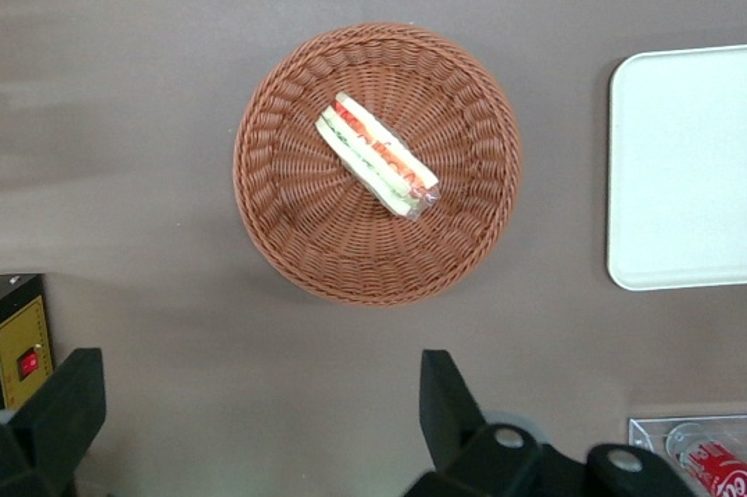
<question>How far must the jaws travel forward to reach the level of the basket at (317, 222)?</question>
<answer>43.7 centimetres</answer>
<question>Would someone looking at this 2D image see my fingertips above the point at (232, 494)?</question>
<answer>Yes</answer>
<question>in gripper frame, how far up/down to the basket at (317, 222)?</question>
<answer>Down by 6.3 centimetres</answer>
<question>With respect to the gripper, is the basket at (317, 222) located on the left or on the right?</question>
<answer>Right</answer>
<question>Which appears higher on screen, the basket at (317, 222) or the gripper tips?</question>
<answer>The basket at (317, 222)</answer>
